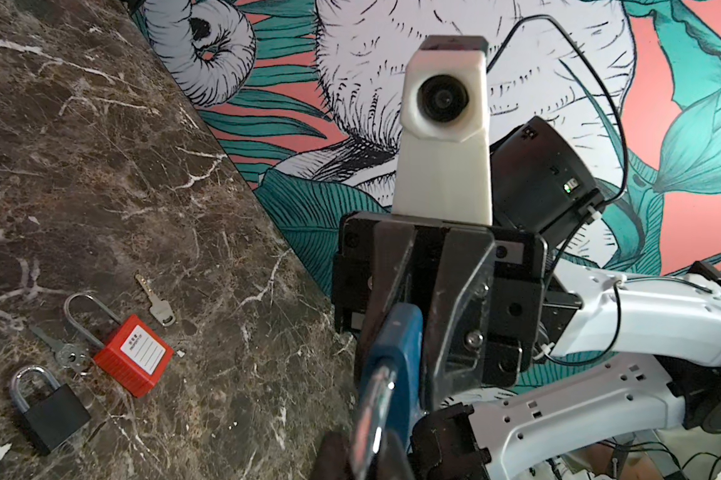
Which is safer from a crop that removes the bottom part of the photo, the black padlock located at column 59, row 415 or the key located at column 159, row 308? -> the key
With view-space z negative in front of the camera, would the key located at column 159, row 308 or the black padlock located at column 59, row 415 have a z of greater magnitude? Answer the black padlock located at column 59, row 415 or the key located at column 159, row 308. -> the key
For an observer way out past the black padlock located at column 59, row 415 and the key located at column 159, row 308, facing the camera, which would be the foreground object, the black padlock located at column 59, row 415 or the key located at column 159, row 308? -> the key
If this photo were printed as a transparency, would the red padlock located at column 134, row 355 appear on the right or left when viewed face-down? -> right
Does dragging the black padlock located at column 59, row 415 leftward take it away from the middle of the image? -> yes
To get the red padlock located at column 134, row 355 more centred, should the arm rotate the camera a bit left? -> yes
